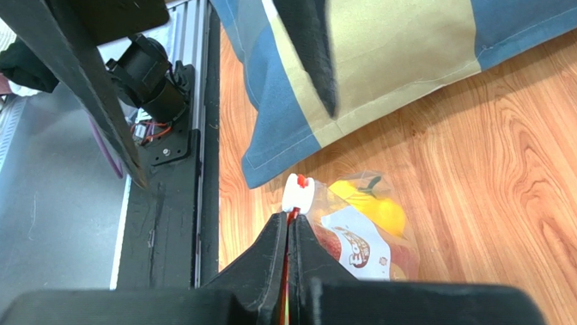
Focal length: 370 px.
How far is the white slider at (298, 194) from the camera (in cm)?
15.3
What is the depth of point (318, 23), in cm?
15.3
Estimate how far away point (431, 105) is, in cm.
46.0
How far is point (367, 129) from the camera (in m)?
0.478
